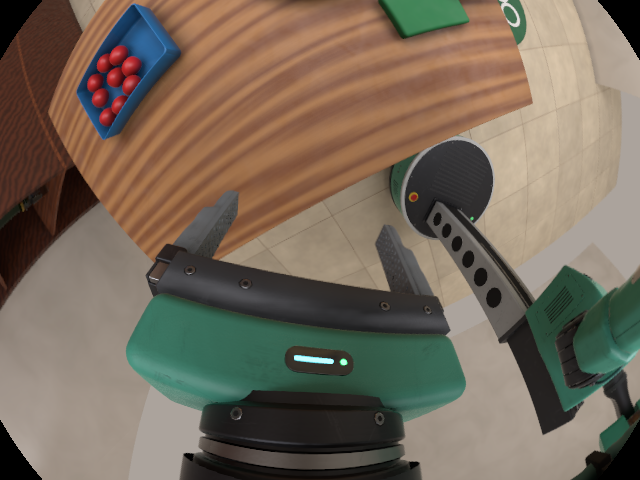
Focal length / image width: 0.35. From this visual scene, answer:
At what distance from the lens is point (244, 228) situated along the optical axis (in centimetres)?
42.7

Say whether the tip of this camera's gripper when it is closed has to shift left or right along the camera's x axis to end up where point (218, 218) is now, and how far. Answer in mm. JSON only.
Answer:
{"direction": "left", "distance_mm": 52}

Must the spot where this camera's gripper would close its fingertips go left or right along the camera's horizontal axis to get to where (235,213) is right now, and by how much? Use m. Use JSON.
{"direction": "left", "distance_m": 0.054}

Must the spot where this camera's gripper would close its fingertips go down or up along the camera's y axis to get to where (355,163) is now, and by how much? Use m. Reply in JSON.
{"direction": "up", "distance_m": 0.113}

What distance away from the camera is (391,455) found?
32 millimetres

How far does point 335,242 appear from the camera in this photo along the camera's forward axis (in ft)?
4.733

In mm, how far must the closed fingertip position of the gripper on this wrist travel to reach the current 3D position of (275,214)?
260

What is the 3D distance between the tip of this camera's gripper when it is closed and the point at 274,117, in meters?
0.237

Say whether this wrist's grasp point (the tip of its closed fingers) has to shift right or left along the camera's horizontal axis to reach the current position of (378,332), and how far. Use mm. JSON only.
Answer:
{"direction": "right", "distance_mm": 27}

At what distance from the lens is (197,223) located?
108mm

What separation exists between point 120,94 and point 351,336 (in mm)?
533

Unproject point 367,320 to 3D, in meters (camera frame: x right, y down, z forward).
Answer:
(0.016, 0.027, 0.070)

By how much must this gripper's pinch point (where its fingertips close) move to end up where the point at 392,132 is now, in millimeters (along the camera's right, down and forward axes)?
(126, -161, 157)

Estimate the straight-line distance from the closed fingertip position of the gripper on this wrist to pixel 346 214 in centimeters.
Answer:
117.8

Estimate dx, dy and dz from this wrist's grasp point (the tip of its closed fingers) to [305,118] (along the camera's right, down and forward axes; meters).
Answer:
(-0.016, -0.174, 0.146)

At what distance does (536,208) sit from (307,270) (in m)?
2.072

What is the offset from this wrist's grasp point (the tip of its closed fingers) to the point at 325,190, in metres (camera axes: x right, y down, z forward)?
(0.017, -0.071, 0.220)

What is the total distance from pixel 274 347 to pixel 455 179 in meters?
1.119

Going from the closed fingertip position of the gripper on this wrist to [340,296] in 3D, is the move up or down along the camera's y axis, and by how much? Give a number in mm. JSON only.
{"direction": "down", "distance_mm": 36}

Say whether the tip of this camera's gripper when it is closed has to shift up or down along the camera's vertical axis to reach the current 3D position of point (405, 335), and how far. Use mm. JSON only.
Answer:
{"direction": "down", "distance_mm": 49}
